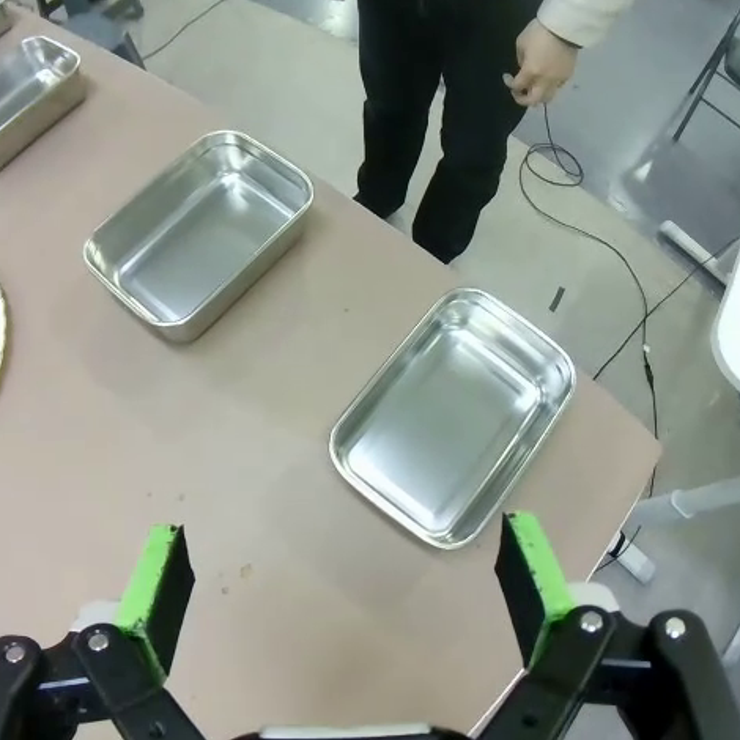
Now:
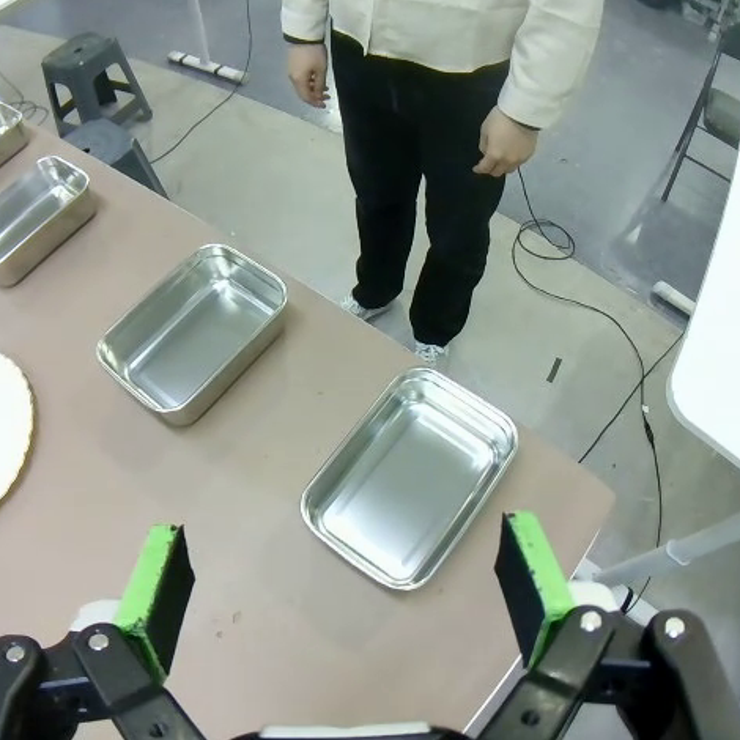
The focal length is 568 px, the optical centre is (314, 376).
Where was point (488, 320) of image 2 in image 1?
[492, 241]
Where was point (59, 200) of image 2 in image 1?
[44, 84]
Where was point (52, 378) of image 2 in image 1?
[29, 285]
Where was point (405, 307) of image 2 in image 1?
[407, 222]
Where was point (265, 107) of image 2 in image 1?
[265, 8]
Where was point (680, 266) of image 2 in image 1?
[689, 209]
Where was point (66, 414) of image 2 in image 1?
[45, 327]
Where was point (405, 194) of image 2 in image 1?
[419, 102]
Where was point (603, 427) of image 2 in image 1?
[603, 363]
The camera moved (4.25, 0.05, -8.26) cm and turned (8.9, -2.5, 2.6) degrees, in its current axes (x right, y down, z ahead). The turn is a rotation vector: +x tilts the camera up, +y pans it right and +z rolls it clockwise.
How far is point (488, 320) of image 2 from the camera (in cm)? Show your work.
Match in image 1: (492, 241)
Lens distortion: too large to triangulate
Estimated depth ≈ 167.0 cm
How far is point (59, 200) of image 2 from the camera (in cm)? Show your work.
Match in image 1: (44, 84)
Lens distortion: too large to triangulate
Estimated depth ≈ 72.9 cm
